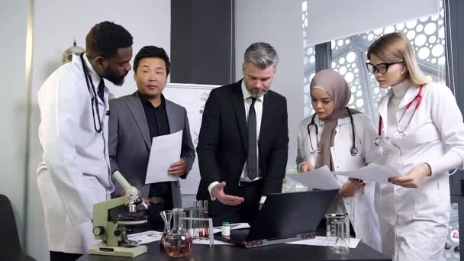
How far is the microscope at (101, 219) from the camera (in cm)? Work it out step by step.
Edges: (117, 170), (117, 256)
Real size ≈ 31.8 cm
Apparent size = 256 - 170 = 86 px
Focal length ≈ 460 px
Distance = focal length · real size / apparent size = 460 · 31.8 / 86 = 170.1 cm
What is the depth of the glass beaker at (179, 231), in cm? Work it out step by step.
Edges: (178, 210), (177, 257)
Real size ≈ 16.6 cm
Apparent size = √((178 - 177)² + (257 - 210)²) = 47 px
Distance = focal length · real size / apparent size = 460 · 16.6 / 47 = 162.5 cm
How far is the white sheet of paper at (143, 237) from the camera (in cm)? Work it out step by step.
Edges: (128, 239), (162, 233)
Real size ≈ 14.9 cm
Apparent size = √((162 - 128)² + (239 - 233)²) = 35 px
Distance = focal length · real size / apparent size = 460 · 14.9 / 35 = 195.8 cm
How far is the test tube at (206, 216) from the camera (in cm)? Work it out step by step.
Edges: (205, 200), (206, 238)
Real size ≈ 16.2 cm
Apparent size = √((206 - 205)² + (238 - 200)²) = 38 px
Distance = focal length · real size / apparent size = 460 · 16.2 / 38 = 196.1 cm
